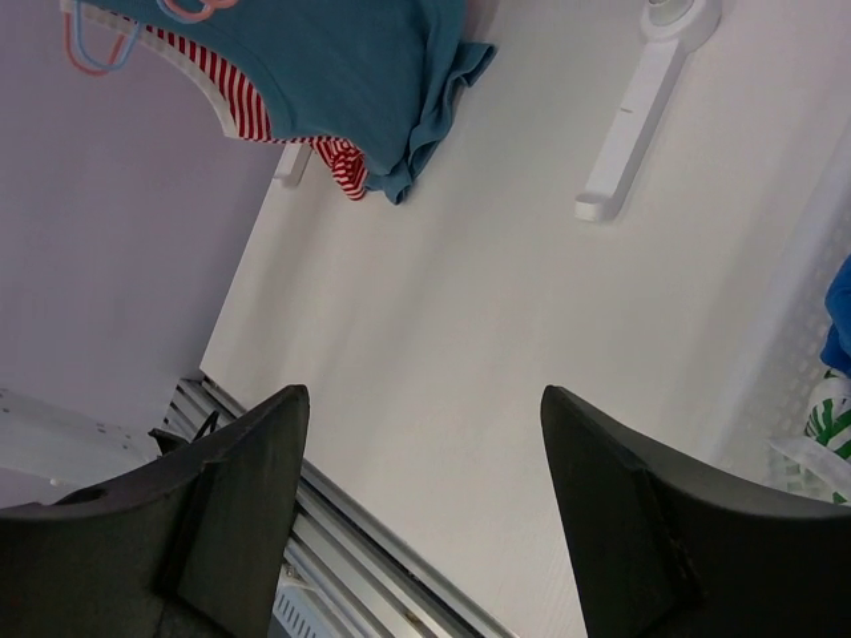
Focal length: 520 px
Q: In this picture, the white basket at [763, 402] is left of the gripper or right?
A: Right.
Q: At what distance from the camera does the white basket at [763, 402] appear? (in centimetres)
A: 33.2 cm.
